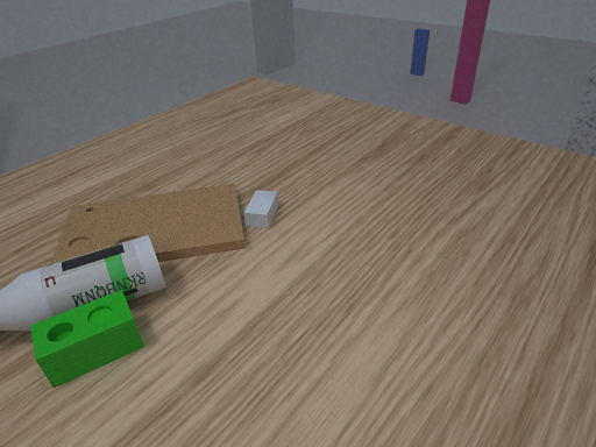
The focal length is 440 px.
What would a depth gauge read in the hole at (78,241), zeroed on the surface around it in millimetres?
4
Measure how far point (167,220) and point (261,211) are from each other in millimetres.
108
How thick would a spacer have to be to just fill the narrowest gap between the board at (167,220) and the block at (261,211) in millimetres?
4
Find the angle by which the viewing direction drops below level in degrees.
36
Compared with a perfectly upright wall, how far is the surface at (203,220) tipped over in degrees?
90
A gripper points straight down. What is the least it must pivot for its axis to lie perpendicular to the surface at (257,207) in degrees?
2
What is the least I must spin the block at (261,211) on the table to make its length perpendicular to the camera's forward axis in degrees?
78
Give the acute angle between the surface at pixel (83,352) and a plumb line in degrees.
0
